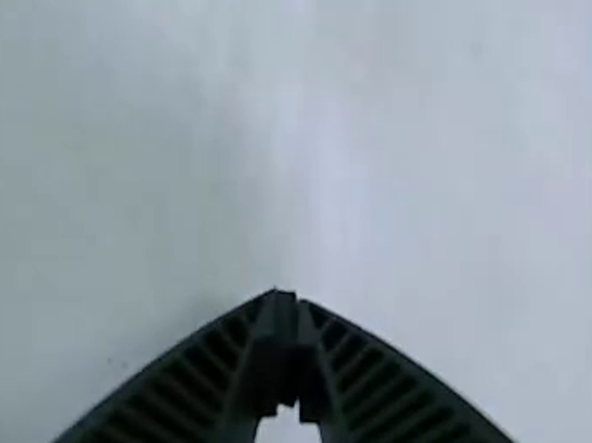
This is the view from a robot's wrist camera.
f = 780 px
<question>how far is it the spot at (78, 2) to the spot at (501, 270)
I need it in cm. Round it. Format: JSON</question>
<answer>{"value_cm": 9}</answer>
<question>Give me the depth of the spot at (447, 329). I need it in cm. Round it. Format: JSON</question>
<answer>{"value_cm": 14}</answer>
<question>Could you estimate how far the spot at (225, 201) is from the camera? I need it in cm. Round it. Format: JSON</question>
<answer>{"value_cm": 14}</answer>
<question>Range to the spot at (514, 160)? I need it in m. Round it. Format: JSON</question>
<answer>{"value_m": 0.14}</answer>
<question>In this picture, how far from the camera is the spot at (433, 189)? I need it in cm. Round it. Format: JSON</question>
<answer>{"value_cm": 14}</answer>
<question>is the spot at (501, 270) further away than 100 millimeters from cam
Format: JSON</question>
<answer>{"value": true}</answer>
